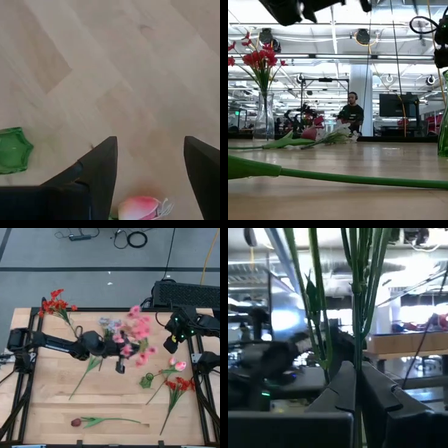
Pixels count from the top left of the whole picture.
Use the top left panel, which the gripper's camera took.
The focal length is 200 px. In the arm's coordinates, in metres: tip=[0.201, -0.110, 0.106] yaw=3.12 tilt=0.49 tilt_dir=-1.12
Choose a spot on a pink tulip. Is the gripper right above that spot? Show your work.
Pink tulip: pixel (140, 207)
Where the gripper would land: (165, 135)
Error right in the picture ≈ -0.023 m
Error up in the picture ≈ -0.072 m
Picture right, in the arm's axes = (cos(yaw), sin(yaw)) = (cos(3.12), sin(3.12)) = (-1.000, 0.022)
Picture up, in the arm's axes = (-sin(yaw), cos(yaw)) = (-0.022, -1.000)
Move = error right × picture right + error up × picture up = -0.023 × (-1.000, 0.022) + (-0.072) × (-0.022, -1.000) = (0.025, 0.071) m
Target = tip + move = (0.201, -0.110) + (0.025, 0.071) = (0.226, -0.039) m
Distance to move = √(0.025² + 0.071²) = 0.075 m
Lined up (within 0.02 m)? 0.075 ≥ 0.02, so no
